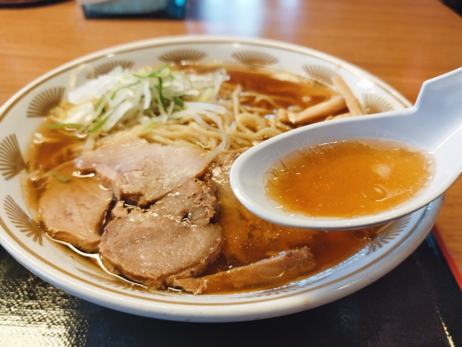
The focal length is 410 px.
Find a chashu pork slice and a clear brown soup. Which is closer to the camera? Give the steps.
Chashu pork slice: at (253, 273), depth ≈ 15.2 cm
Clear brown soup: at (232, 213), depth ≈ 17.5 cm
Compare the depths: 15.2 < 17.5
Closer to the camera: chashu pork slice
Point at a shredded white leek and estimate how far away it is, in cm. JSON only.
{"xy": [137, 99], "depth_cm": 22.1}
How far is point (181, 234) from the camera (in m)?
0.158
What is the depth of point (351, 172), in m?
0.156
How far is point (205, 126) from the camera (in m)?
0.224
